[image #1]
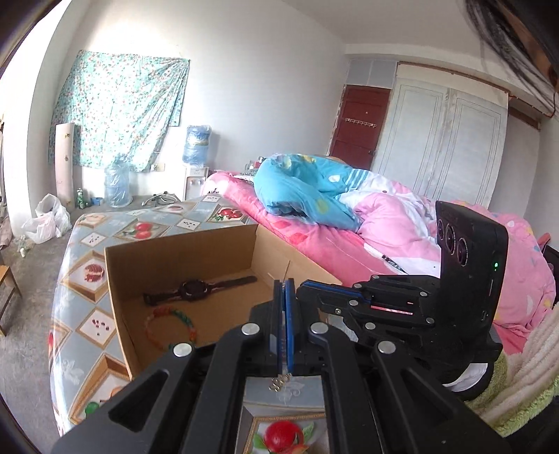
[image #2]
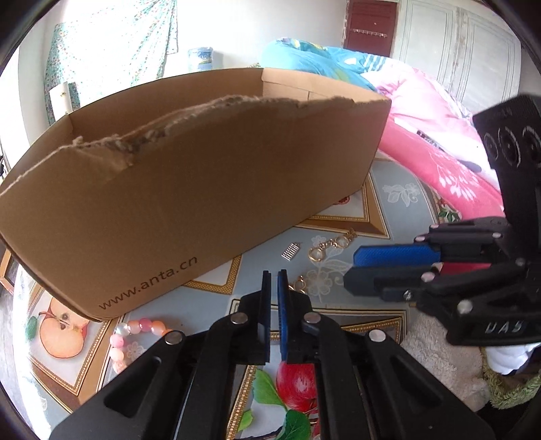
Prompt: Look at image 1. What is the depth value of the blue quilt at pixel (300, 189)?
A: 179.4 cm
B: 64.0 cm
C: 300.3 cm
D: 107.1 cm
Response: B

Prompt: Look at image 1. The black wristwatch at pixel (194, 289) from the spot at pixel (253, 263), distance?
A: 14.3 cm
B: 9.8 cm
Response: A

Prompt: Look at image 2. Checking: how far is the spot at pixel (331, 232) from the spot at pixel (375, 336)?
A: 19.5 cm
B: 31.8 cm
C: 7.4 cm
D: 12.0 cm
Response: D

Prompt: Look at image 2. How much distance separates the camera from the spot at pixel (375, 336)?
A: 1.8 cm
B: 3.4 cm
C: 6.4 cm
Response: C

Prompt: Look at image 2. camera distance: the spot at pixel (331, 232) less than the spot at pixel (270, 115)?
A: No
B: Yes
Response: A

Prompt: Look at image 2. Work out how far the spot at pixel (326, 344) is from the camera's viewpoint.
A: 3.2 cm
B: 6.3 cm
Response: B

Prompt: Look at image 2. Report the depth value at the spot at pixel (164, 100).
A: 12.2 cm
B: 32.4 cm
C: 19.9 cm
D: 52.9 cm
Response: C

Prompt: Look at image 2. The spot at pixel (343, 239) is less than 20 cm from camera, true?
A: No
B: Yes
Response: B

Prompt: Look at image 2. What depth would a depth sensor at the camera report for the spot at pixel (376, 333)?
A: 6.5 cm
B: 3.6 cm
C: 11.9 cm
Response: A

